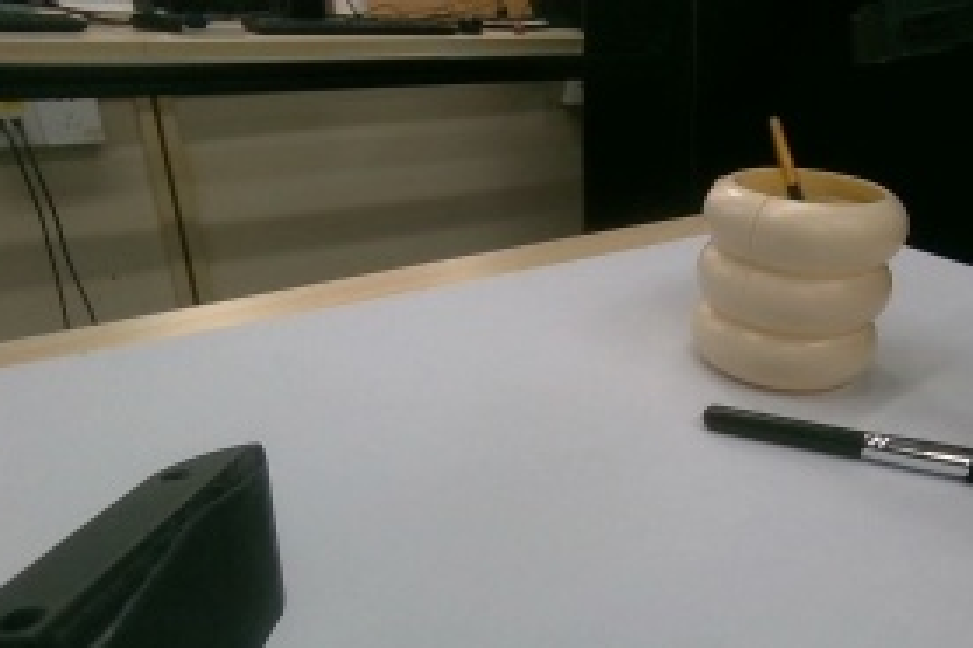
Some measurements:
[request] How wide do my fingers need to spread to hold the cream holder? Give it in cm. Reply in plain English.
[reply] The cream holder has a width of 9.9 cm.
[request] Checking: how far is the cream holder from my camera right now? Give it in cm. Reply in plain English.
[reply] The camera's distance to the cream holder comes out to 36.4 cm.
